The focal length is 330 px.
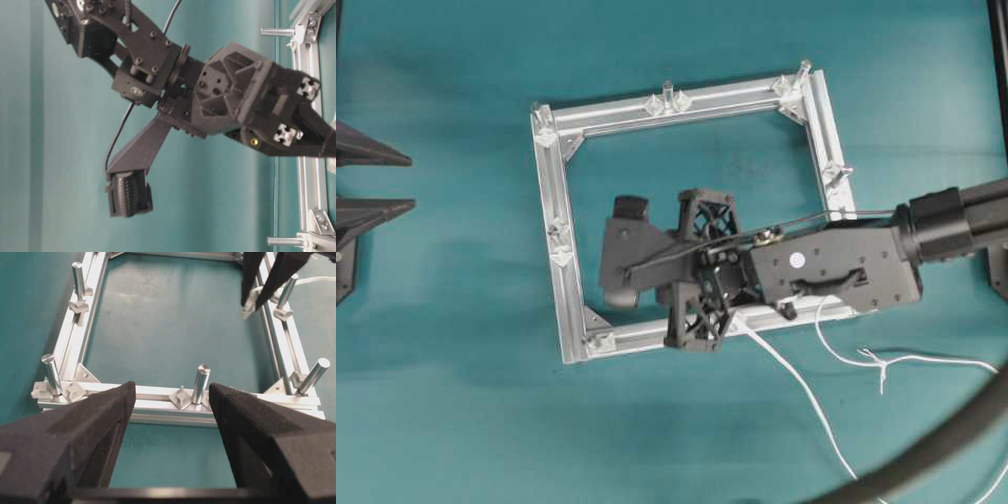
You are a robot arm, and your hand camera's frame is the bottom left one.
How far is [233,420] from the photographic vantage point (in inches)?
4.75

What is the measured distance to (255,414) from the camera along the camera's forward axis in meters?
0.102

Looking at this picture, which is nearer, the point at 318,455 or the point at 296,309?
the point at 318,455

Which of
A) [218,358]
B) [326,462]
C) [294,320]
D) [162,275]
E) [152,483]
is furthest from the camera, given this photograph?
[162,275]

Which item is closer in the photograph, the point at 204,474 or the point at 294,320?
the point at 204,474

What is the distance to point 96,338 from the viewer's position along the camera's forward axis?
1.442ft

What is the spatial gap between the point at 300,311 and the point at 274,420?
46.1 centimetres

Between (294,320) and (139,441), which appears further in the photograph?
(294,320)

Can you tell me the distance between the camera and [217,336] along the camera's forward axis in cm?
45.9

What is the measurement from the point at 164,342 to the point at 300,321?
0.680 feet

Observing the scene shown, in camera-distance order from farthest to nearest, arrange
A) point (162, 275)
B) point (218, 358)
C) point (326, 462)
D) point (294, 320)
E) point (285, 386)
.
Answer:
point (162, 275) → point (294, 320) → point (218, 358) → point (285, 386) → point (326, 462)

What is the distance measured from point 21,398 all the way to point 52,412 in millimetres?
299

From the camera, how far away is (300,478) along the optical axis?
6.9cm

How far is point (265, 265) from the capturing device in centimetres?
54.2

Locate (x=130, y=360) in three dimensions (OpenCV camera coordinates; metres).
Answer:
(-0.040, -0.020, 0.420)

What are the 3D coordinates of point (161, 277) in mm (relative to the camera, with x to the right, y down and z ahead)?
(0, -160, 538)

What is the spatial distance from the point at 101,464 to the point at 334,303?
0.516 meters

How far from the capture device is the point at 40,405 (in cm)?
34.2

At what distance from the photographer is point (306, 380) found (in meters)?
0.355

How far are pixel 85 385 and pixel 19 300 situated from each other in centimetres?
20.7

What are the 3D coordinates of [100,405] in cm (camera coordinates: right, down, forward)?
(-2.1, 1.0, 11.1)

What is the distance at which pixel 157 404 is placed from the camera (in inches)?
13.71

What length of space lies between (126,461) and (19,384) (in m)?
0.157
